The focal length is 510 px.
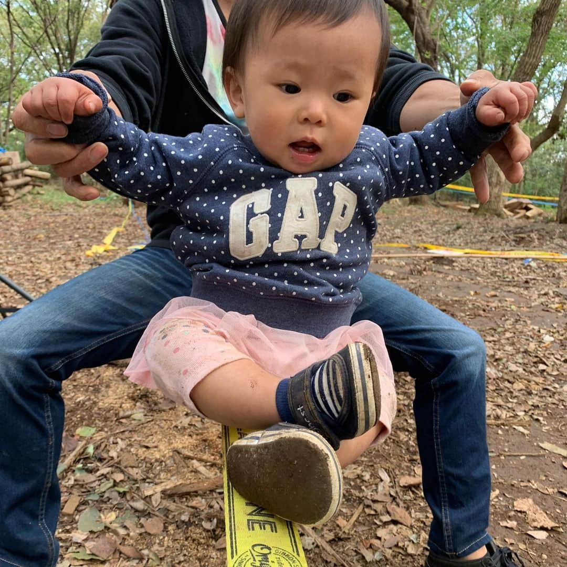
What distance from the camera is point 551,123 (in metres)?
10.1

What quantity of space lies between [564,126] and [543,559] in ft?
43.0

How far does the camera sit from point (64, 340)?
1482 millimetres

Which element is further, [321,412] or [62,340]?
[62,340]

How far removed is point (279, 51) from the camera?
1.35 metres

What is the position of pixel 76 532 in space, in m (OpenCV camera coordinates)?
(-0.79, 0.96, 1.98)

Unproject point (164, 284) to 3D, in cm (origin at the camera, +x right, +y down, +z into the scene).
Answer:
(-42, 0, 179)

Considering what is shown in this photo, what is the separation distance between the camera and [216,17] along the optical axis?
196 centimetres

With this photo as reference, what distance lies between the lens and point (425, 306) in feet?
5.98

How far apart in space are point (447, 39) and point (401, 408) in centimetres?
1808

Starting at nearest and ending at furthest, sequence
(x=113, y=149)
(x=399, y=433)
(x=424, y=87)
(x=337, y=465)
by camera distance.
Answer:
1. (x=337, y=465)
2. (x=113, y=149)
3. (x=424, y=87)
4. (x=399, y=433)

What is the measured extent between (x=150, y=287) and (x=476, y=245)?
6.38 meters

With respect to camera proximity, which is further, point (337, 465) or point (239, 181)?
point (239, 181)

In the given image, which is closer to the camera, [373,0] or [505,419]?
[373,0]

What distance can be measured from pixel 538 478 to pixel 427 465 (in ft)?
3.05

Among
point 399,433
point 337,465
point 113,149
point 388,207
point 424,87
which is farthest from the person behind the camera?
point 388,207

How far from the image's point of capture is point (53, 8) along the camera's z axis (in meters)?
14.0

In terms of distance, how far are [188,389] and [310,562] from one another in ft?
3.41

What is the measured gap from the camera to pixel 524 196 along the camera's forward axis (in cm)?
1739

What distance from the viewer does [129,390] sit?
300 centimetres

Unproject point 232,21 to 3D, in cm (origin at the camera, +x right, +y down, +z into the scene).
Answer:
(-15, -76, 149)

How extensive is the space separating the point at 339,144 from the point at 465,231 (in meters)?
7.61

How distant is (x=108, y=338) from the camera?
5.23 feet
